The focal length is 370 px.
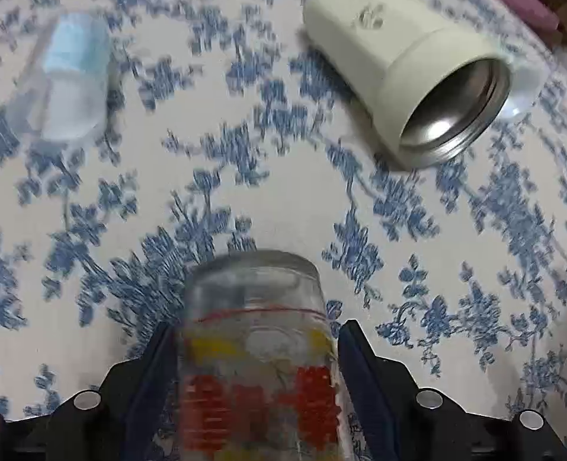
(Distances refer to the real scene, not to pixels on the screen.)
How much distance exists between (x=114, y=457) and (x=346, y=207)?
16.8cm

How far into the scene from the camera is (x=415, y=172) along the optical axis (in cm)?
22.1

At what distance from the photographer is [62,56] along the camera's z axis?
0.15 meters

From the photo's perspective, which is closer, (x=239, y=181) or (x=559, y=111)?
(x=239, y=181)

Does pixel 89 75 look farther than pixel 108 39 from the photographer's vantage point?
No

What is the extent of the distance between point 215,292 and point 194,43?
0.692 ft

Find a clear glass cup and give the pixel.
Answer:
(265, 403)

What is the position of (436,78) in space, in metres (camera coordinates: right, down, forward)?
(0.073, -0.071, 0.150)

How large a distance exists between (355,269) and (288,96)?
0.403ft

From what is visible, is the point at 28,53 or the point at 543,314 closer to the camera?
the point at 543,314

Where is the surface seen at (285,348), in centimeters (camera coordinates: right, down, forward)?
(0.1, 3.6, 10.7)

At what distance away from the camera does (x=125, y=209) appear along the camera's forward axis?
6.97 inches

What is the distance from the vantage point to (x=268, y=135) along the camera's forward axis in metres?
0.21

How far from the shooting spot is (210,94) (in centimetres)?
22.2

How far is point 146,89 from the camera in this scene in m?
0.22

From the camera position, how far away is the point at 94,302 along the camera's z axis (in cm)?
15.3

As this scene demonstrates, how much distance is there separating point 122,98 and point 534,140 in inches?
13.48

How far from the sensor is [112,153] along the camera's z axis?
0.19m
